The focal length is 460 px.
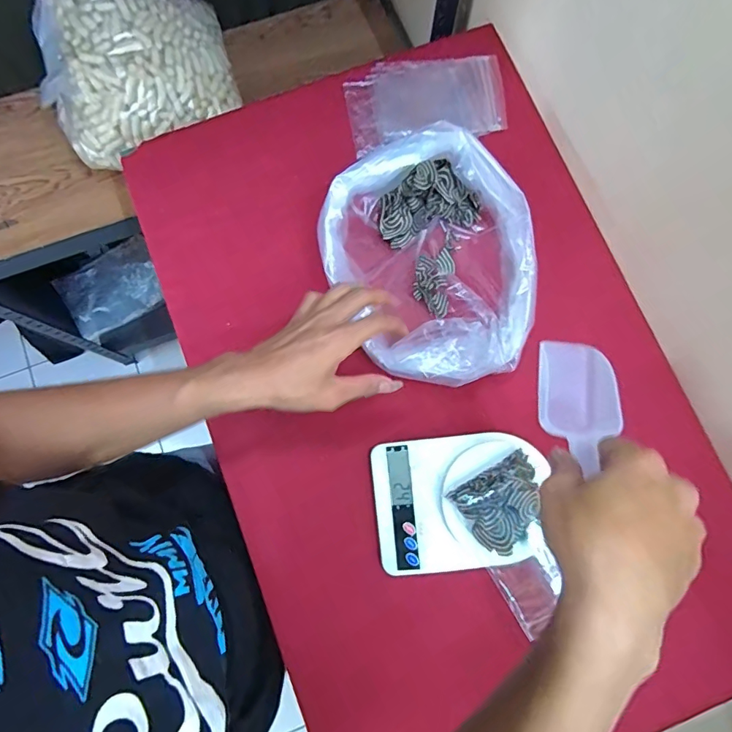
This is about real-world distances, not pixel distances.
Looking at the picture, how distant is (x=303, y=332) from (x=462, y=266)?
0.23m

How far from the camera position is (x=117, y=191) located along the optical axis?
76.6 centimetres

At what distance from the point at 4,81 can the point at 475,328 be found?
36.69 inches

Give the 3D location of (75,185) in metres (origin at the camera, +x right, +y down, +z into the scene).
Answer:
(-0.492, -0.305, 0.778)

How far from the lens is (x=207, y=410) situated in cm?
37.6

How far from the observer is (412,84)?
569 millimetres

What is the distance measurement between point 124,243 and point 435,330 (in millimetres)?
1108

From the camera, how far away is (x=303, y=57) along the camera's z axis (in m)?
0.84

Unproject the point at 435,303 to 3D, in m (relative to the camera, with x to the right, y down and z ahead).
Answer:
(0.078, -0.070, 0.512)

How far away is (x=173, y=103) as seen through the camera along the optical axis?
646mm

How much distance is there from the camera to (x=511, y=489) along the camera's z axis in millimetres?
436

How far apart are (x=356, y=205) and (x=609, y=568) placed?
404 millimetres

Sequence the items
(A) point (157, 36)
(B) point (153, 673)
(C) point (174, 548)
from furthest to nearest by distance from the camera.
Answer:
(A) point (157, 36)
(C) point (174, 548)
(B) point (153, 673)

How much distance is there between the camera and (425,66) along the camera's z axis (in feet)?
1.89

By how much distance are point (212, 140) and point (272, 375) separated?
353 mm

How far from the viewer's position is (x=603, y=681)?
0.686 ft

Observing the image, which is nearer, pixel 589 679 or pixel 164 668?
pixel 589 679

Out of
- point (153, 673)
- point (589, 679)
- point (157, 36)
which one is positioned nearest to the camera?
point (589, 679)

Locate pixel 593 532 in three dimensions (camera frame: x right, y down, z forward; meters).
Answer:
(0.116, 0.085, 0.234)

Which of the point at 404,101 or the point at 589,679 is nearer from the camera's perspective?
the point at 589,679

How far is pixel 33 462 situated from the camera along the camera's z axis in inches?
13.47

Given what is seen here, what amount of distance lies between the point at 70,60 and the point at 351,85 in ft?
1.22
